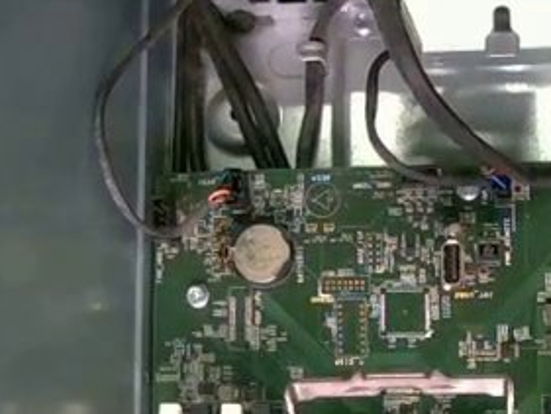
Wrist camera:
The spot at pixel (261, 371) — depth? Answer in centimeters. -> 26.6 centimeters
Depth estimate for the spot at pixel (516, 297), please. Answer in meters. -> 0.251 meters
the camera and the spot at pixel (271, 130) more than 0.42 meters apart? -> Nope
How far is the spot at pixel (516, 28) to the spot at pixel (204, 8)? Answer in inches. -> 5.4 inches
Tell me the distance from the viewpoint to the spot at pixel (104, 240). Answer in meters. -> 0.254 meters
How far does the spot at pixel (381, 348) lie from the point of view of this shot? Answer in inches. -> 10.2 inches
